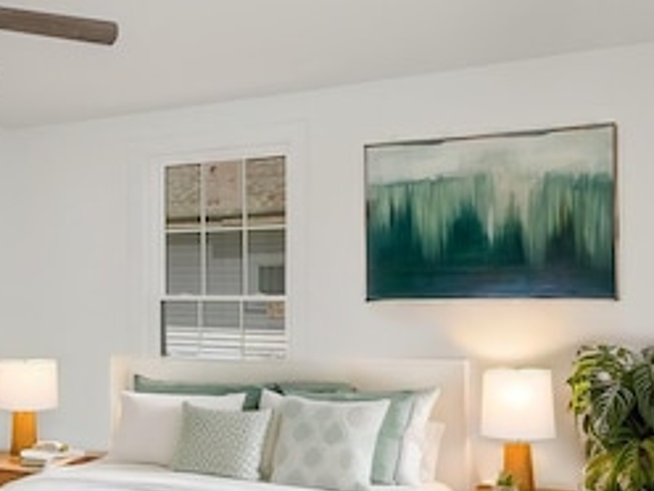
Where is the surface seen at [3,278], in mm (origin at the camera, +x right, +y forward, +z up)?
(-2087, 4996, -208)

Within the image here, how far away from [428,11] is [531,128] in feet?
3.28

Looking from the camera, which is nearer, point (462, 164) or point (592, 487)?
point (592, 487)

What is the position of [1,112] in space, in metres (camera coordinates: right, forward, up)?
(-1.93, 4.64, 0.80)

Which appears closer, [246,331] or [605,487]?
[605,487]

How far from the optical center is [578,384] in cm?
375

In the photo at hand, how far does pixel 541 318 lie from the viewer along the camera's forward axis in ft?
13.6

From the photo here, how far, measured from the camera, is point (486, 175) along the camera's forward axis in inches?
167

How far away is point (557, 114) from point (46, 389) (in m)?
2.94

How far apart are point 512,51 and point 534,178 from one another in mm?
600

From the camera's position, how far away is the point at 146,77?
413 centimetres

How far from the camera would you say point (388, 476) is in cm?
360

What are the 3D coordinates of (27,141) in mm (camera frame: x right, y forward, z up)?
(-1953, 5120, 684)

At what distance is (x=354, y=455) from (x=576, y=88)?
203cm

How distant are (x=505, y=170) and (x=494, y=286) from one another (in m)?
0.56

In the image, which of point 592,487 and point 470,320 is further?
point 470,320

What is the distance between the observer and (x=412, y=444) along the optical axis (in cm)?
373

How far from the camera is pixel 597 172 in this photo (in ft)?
13.5

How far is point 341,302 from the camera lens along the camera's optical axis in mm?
4438

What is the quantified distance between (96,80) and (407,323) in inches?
80.0

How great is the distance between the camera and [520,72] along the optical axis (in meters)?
4.24
